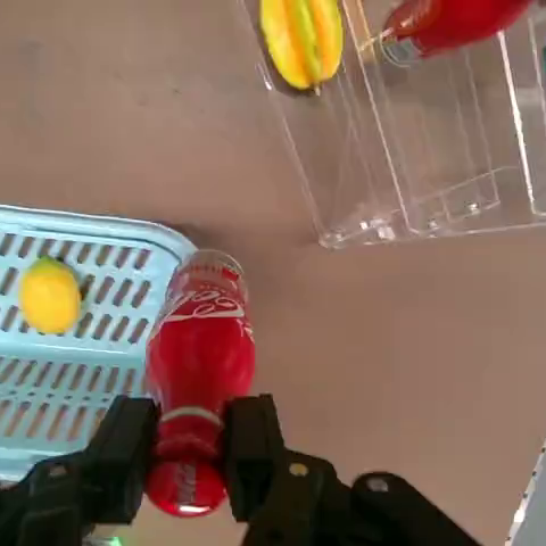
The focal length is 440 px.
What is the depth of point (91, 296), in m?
0.516
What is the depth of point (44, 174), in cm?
47.6
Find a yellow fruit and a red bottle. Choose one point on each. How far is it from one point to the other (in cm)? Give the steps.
Yellow fruit: pixel (50, 300), depth ≈ 45.9 cm
Red bottle: pixel (421, 27), depth ≈ 31.5 cm
Offset across the image ≈ 38.2 cm
Depth offset = 45.9 − 31.5 = 14.4 cm
Straight-line distance = √(offset across the image² + depth offset²) = √(38.2² + 14.4²) = 40.8 cm
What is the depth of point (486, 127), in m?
0.478
